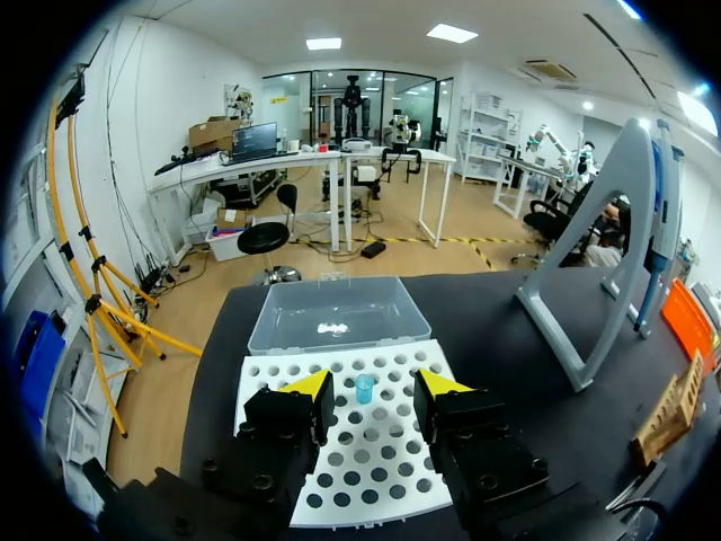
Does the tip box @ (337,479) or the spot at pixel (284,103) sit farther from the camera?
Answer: the spot at pixel (284,103)
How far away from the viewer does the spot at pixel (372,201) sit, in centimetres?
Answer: about 271.7 cm
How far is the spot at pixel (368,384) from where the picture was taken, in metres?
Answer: about 0.111 m
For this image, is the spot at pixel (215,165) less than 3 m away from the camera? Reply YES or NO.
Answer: YES
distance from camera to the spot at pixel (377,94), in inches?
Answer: about 158.8 in
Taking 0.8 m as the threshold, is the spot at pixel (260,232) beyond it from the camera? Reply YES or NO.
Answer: YES
